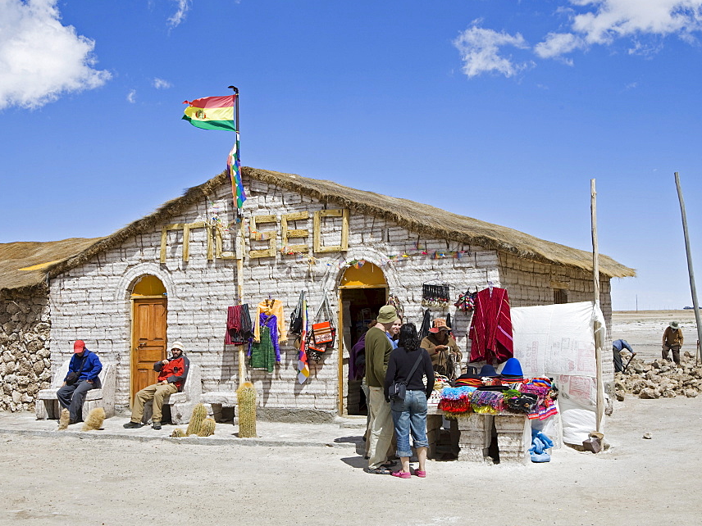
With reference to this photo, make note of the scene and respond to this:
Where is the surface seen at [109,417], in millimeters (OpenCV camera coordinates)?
(-4545, 2909, 14098)

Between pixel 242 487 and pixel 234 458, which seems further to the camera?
pixel 234 458

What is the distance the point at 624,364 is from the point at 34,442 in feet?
57.1

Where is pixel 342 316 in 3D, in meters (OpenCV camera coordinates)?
(-0.15, 0.93, 13.07)

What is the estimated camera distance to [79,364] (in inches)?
539

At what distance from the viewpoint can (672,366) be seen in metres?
21.3

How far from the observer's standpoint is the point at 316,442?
10813 mm

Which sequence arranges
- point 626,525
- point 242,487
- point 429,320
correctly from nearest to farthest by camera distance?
point 626,525, point 242,487, point 429,320

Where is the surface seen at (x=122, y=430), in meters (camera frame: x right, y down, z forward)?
(-3.77, 2.77, 12.36)

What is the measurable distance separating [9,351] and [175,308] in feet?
13.1

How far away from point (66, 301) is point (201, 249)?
3.21 m

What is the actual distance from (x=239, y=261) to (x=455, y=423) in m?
5.37

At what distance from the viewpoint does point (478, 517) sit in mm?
6682

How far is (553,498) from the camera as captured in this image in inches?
291

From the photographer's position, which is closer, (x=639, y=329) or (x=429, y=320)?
(x=429, y=320)

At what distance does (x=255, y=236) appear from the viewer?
13619mm

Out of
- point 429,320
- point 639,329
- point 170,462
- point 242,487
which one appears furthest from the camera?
point 639,329

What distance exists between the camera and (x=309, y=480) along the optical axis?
8422mm

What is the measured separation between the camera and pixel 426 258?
1224cm

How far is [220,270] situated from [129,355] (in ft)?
8.20

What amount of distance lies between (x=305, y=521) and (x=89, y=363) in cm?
824

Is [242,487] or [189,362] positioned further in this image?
[189,362]

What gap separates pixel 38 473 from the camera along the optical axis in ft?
29.3
